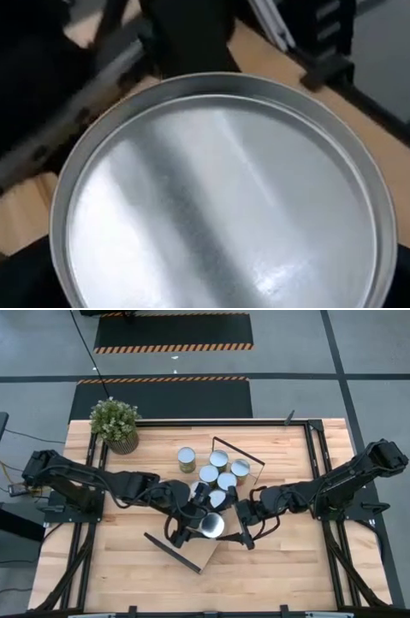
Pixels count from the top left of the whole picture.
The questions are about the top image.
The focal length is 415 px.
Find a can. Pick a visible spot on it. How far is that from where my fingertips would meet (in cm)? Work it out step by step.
Where the fingertips would meet: at (222, 246), depth: about 11.0 cm
Can: at (221, 234), depth: about 8.3 cm
Ahead = object depth - fingertip depth = 8.3 - 11.0 = -2.7 cm
Right of the fingertips: about -0.3 cm
Down from the fingertips: about -0.7 cm
Straight-line distance = sqrt(ahead^2 + right^2 + down^2) = sqrt((-2.7)^2 + (-0.3)^2 + (-0.7)^2) = 2.8 cm
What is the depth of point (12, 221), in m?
0.47
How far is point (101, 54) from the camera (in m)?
0.16
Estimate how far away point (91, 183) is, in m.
0.09
